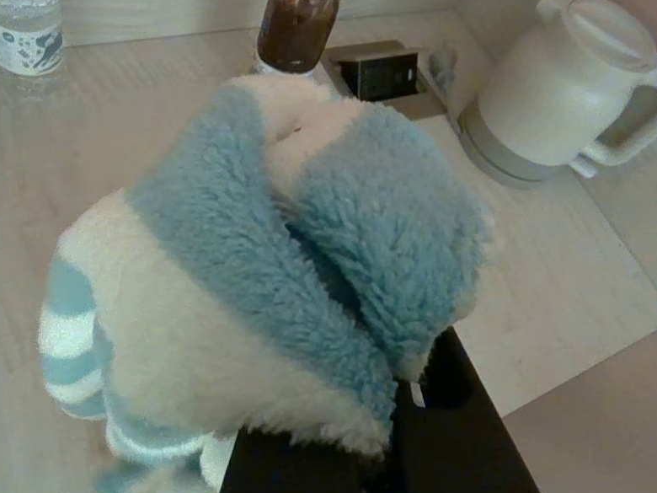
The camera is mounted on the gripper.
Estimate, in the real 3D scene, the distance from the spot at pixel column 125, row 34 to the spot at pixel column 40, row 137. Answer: 164 millimetres.
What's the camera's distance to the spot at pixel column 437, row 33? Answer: 809 millimetres.
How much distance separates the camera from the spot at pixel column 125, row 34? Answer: 606 millimetres.
